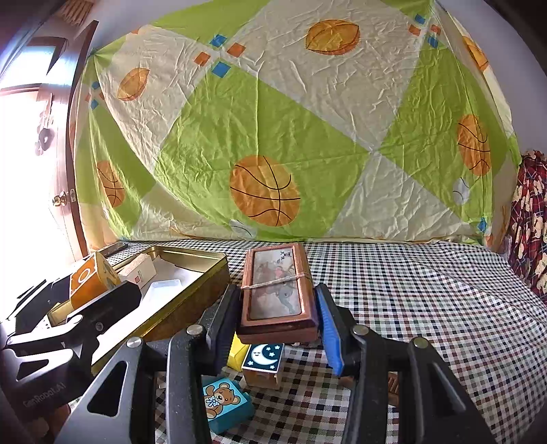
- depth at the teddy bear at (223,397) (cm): 12.0
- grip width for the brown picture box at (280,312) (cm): 4.0
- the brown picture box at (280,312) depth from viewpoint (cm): 10.2
